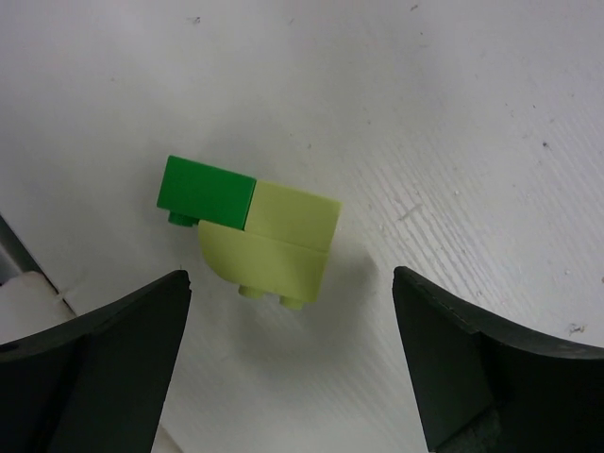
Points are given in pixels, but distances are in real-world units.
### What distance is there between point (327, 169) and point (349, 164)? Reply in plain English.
~10 mm

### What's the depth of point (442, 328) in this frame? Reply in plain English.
Estimated at 96 mm.

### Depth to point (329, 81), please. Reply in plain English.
The depth is 162 mm.

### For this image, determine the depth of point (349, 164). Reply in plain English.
164 mm from the camera.

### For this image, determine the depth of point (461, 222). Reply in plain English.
It's about 168 mm away.

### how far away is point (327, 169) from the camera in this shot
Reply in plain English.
Around 164 mm.

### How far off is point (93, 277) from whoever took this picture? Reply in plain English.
I'd say 161 mm.

